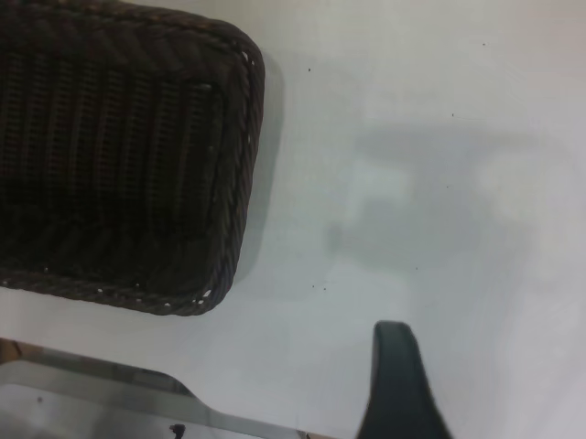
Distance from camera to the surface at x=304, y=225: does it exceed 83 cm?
no
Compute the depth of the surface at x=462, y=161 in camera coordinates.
45.1 cm
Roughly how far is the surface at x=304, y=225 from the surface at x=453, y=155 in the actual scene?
13.3 cm
